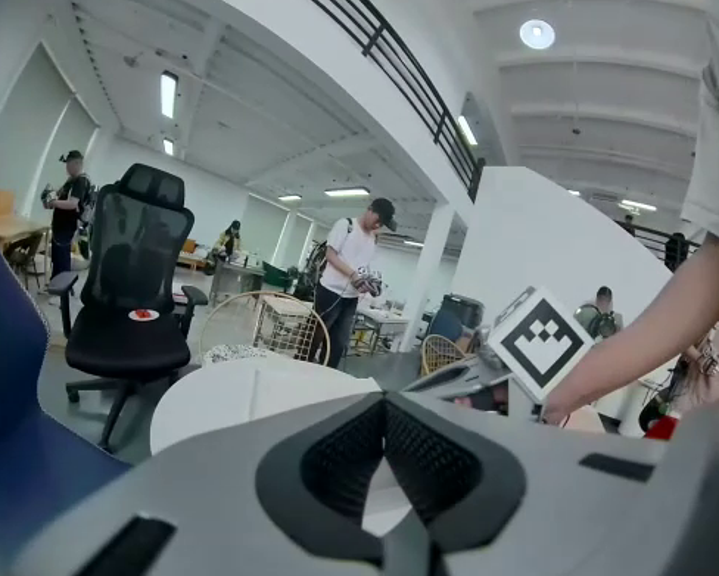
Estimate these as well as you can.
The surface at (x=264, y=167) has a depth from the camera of 14.4 feet.
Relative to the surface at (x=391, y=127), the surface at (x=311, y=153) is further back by 4.5 feet.
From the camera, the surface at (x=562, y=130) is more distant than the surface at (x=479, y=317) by 1.9 feet.
